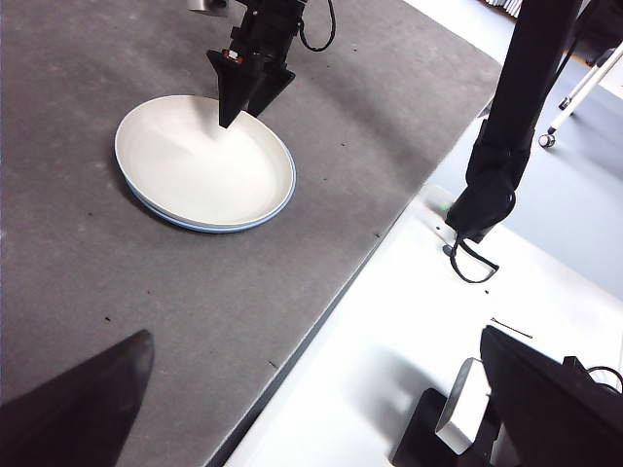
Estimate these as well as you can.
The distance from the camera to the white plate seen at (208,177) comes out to 533 millimetres.
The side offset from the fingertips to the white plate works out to 134 millimetres to the left.
